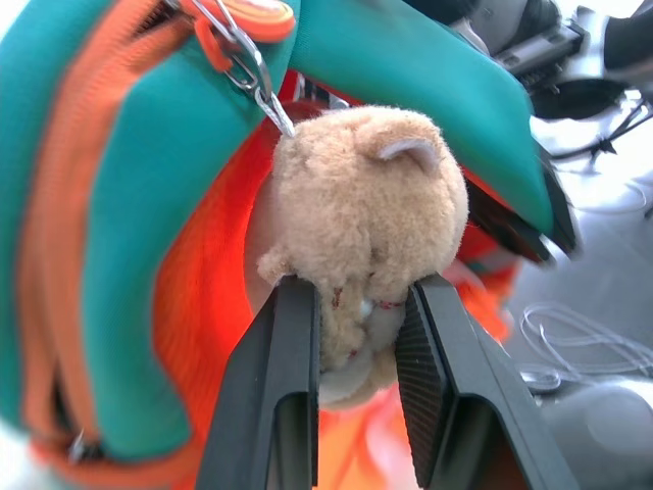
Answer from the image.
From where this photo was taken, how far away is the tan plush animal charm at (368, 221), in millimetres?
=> 79 mm
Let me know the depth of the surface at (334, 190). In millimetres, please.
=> 77 mm
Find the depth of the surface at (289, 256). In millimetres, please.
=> 81 mm
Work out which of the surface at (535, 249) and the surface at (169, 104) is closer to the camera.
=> the surface at (169, 104)
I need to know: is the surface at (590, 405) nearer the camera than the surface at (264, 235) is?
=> no
